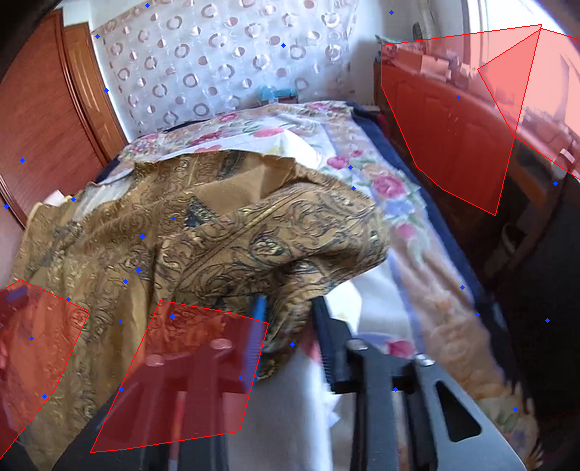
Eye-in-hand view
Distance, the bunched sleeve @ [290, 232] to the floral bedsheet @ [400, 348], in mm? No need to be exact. 325
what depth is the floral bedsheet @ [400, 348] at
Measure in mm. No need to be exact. 321
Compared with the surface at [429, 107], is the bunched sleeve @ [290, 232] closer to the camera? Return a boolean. True
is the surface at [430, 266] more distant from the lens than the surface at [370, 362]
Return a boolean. True
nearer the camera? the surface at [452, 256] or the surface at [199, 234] surface at [199, 234]
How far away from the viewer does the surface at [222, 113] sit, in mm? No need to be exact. 1673
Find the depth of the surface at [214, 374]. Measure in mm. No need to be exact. 61
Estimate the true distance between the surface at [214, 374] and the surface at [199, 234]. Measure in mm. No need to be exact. 91
